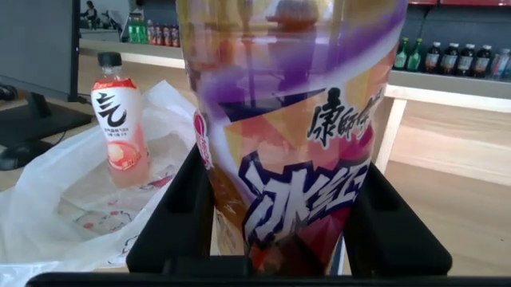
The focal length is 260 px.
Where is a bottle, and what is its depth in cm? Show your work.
Position in the image: (116, 96)
Edge pixels: (104, 52), (139, 184)
Apparent size = √((139 - 104)² + (184 - 52)²) = 137 px
Physical size ≈ 19.9 cm
Depth = focal length · physical size / apparent size = 260 · 19.9 / 137 = 37.8 cm
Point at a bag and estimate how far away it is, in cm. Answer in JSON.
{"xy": [73, 220], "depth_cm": 34.2}
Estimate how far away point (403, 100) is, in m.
0.38
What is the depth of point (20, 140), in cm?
53.3
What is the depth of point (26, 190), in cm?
32.9
